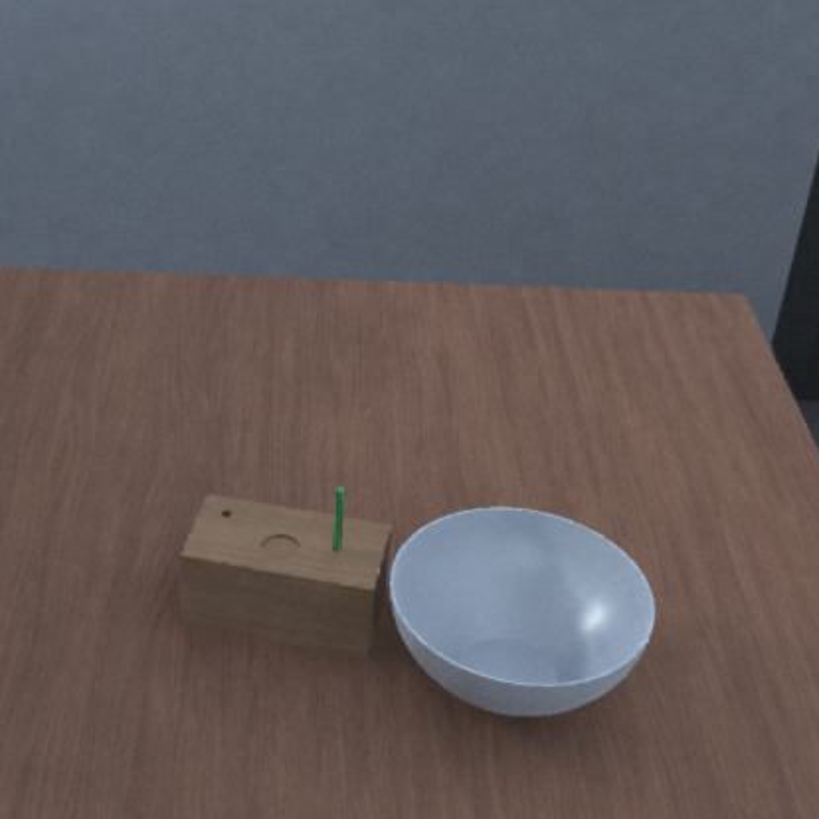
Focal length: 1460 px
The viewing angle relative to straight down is 55 deg.
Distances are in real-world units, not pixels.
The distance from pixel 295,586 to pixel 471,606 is 130 millimetres.
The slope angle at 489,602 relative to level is 43 deg.
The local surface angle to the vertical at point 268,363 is 90 deg.
